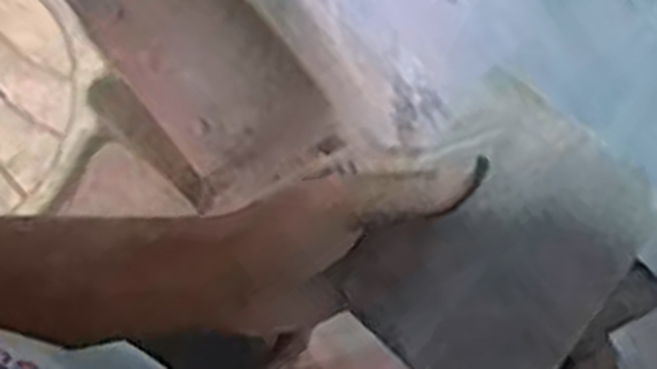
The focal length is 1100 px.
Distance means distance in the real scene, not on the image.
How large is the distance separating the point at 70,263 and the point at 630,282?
10.12 inches

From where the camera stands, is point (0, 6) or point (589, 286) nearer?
point (589, 286)

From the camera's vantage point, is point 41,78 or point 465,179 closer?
point 465,179

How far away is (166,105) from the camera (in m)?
1.677

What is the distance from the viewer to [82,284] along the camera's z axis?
0.500m

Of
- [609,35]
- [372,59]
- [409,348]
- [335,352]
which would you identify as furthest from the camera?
[335,352]

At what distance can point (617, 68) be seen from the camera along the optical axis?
0.754 m

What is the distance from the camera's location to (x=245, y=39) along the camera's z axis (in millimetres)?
1655

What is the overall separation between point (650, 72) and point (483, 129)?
26.5 centimetres

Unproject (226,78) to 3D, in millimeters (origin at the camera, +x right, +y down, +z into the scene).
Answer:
(-152, -158, 1649)

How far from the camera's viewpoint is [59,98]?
48.11 inches

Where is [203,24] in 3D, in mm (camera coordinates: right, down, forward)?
(-191, -245, 1694)

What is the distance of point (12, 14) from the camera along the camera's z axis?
1.254 meters

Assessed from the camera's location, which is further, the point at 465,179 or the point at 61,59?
the point at 61,59

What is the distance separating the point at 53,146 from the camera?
117.2 cm

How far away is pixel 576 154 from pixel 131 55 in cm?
134.0

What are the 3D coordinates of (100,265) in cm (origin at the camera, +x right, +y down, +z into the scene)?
(-10.3, 3.6, 50.0)

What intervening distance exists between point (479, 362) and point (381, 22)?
0.861 m

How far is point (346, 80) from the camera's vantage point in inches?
55.12

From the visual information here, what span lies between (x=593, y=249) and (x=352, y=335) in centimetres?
109.0

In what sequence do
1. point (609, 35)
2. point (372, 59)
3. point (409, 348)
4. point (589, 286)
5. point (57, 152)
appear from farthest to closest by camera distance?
point (372, 59)
point (57, 152)
point (609, 35)
point (409, 348)
point (589, 286)

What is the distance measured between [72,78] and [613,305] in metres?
0.857

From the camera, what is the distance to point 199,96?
1654 millimetres
